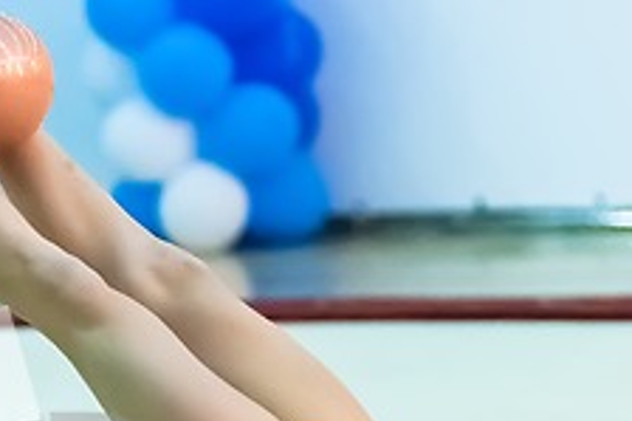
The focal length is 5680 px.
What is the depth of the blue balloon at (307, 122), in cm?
1634.4
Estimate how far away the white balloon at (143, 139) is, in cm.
1587.5
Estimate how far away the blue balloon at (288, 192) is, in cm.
1646.1
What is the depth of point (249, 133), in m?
15.88
